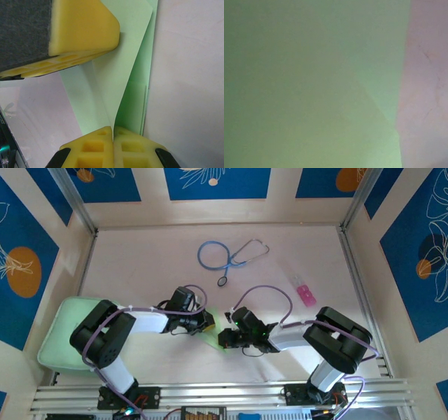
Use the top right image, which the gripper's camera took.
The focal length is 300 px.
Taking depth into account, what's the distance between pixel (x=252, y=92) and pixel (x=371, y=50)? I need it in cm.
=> 4
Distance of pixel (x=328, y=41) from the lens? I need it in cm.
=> 7
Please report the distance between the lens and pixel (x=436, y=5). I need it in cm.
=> 10
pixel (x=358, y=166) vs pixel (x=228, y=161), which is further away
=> pixel (x=358, y=166)
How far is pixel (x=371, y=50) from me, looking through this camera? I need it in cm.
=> 9
